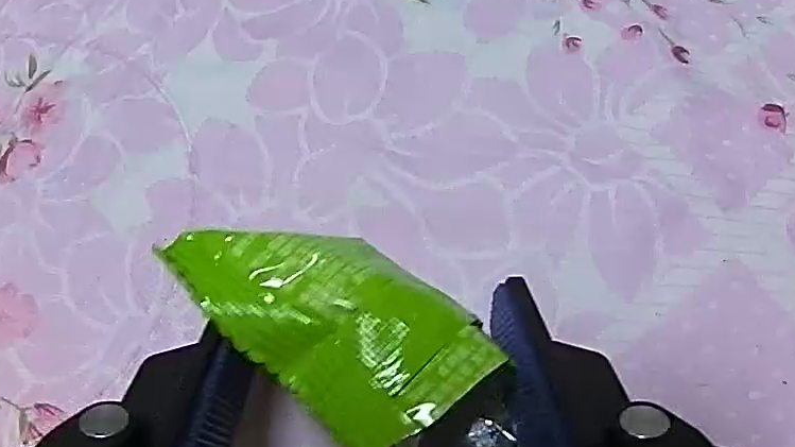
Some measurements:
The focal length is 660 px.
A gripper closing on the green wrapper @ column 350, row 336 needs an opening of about 27 millimeters.
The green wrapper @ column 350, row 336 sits 96 millimeters from the camera.
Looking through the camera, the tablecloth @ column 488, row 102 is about 151 millimeters away.
